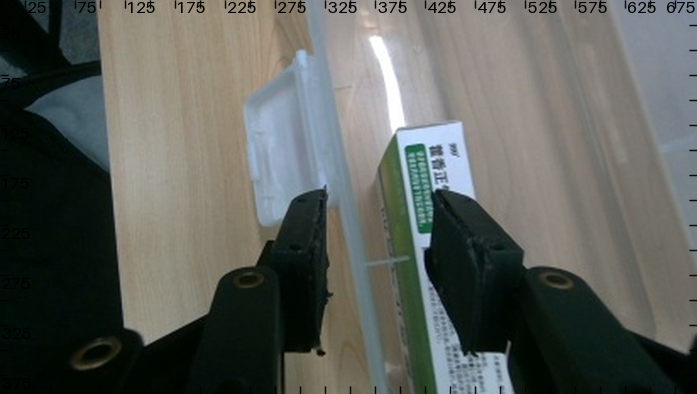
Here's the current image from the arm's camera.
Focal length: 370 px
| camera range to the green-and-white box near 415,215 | 14.5 centimeters |
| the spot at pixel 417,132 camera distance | 15.0 centimeters |
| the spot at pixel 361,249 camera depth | 23.6 centimeters |
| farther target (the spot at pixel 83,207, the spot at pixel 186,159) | the spot at pixel 83,207 |
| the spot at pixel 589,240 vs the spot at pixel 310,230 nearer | the spot at pixel 310,230 |
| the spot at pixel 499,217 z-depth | 24.0 centimeters |
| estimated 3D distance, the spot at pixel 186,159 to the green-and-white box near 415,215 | 16.9 centimeters |
